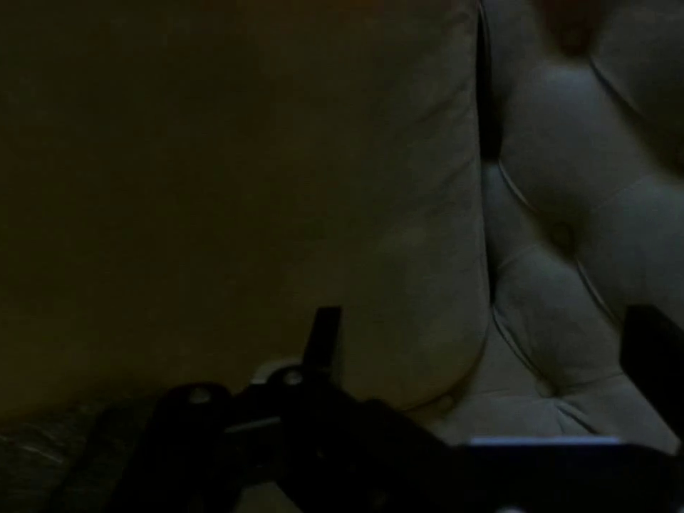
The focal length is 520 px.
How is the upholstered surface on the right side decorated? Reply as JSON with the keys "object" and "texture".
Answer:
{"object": "upholstered surface", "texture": "button-tufted"}
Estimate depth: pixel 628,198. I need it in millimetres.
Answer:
~368 mm
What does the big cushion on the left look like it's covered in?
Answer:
It seems to be covered in a soft, velvety fabric.
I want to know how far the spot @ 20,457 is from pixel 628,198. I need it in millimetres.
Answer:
~446 mm
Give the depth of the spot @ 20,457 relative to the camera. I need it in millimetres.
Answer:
~348 mm
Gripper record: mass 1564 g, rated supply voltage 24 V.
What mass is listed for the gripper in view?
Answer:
1564 g
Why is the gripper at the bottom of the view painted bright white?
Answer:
It isn't white; it looks black.
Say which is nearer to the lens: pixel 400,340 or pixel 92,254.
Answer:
pixel 92,254
